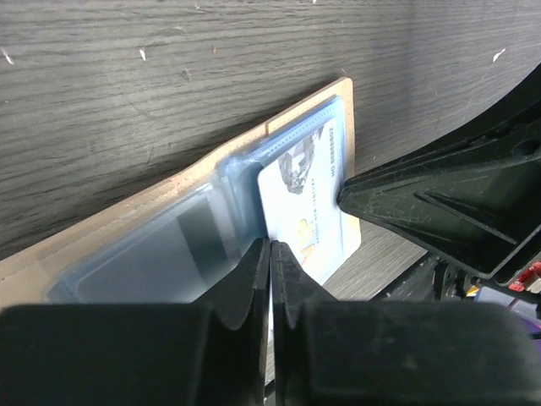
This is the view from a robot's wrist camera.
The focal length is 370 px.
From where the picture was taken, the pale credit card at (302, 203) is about 17.1 cm away.
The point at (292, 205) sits 16.5 cm from the camera.
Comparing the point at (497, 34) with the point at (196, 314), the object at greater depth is the point at (497, 34).
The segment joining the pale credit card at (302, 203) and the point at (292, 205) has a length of 0.8 cm.
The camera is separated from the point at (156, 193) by 12.4 cm.
